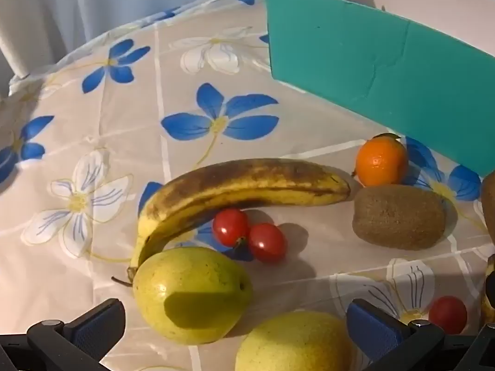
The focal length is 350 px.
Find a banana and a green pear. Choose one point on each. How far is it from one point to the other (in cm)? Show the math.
Banana: pixel (191, 199), depth ≈ 24.1 cm
Green pear: pixel (191, 293), depth ≈ 17.6 cm
Offset across the image ≈ 5.2 cm
Depth offset = 24.1 - 17.6 = 6.5 cm
Straight-line distance = √(offset across the image² + depth offset²) = √(5.2² + 6.5²) = 8.3 cm
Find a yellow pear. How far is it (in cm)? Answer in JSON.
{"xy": [296, 352], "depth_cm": 16.0}
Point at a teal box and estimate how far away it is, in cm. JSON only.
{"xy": [407, 42], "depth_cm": 21.1}
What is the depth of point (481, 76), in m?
0.186
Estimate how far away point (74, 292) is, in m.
0.247
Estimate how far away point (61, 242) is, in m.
0.271
